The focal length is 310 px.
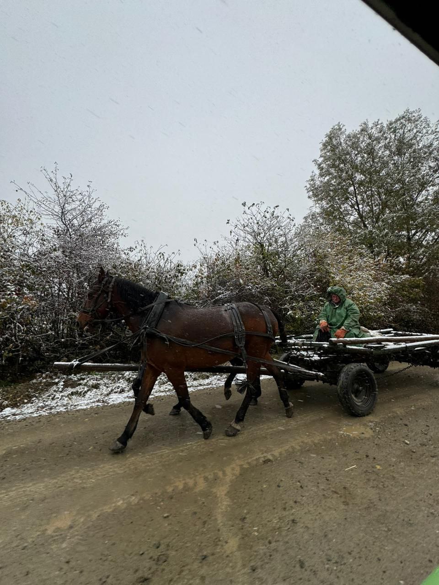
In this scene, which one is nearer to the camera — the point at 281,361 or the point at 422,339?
the point at 281,361

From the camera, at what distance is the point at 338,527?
231cm

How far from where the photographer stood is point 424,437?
377 centimetres

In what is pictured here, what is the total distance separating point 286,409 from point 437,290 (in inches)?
504

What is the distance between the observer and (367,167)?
1540 centimetres

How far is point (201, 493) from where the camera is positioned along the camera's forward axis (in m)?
2.76

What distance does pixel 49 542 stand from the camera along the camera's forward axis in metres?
2.25

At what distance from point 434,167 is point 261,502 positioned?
57.7ft

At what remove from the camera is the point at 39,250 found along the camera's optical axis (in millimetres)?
6750

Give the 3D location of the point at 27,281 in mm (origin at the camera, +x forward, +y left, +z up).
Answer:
(6402, 3996, 233)

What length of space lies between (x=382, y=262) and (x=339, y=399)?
29.2ft

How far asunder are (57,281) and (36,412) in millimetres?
2941

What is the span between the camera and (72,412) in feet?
16.2

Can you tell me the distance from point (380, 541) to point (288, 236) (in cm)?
811

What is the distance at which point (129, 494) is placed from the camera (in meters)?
2.77

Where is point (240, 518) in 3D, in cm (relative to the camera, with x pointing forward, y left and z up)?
(244, -17, -179)

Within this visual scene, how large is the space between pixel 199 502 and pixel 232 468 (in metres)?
0.58

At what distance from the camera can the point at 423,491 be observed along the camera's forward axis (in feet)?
8.89

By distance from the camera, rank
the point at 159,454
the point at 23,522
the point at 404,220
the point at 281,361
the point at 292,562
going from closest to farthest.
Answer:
the point at 292,562
the point at 23,522
the point at 159,454
the point at 281,361
the point at 404,220

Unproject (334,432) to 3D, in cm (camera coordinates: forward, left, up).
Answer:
(387, -145, -176)

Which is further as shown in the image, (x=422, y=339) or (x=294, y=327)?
(x=294, y=327)

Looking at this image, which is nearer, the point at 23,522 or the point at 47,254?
the point at 23,522

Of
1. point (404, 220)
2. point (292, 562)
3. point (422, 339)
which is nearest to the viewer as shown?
point (292, 562)
